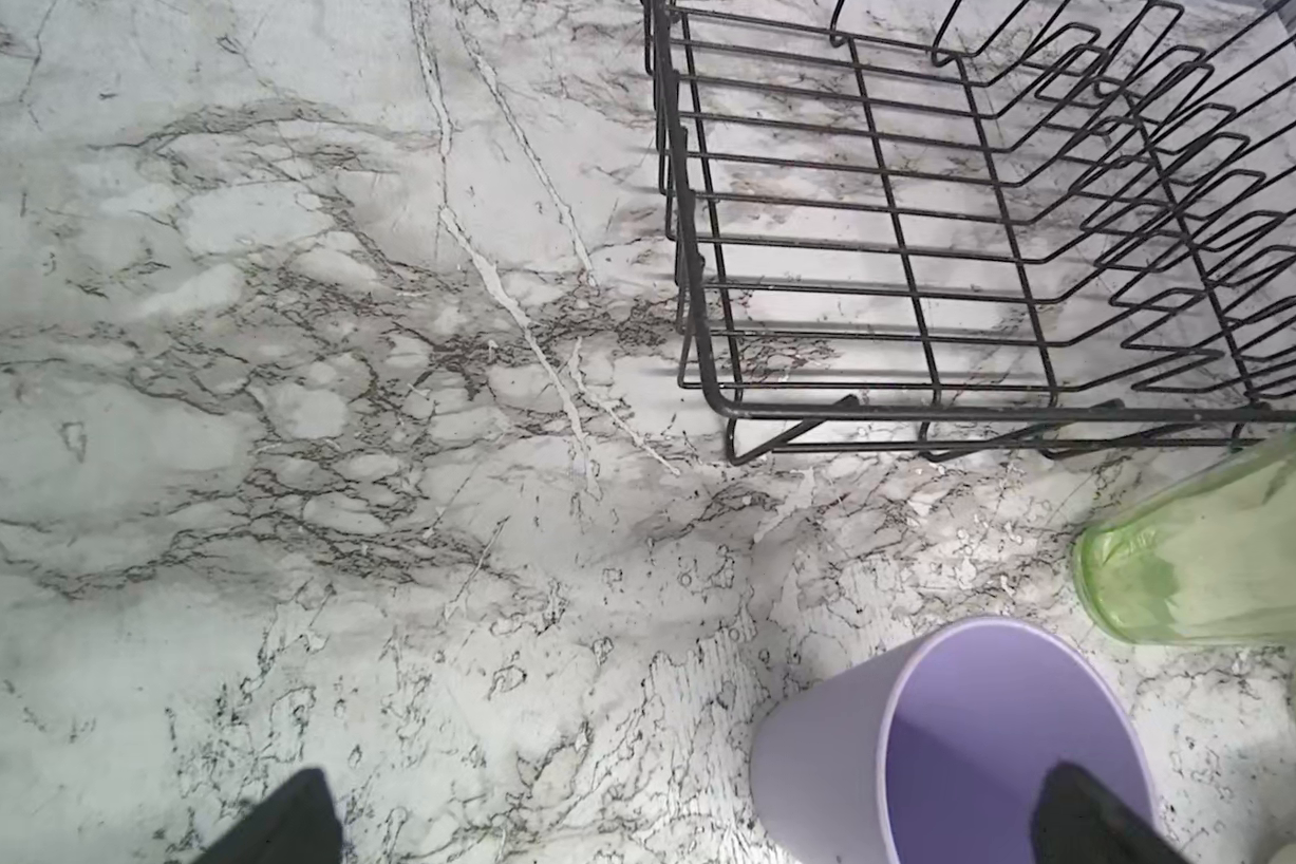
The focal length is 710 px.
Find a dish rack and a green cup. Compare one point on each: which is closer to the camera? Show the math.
Dish rack: pixel (1055, 210), depth ≈ 47.7 cm
Green cup: pixel (1238, 558), depth ≈ 28.5 cm
Comparison: 28.5 < 47.7
Answer: green cup
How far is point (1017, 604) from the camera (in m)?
0.359
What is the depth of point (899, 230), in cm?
42.4
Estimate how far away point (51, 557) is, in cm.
25.6
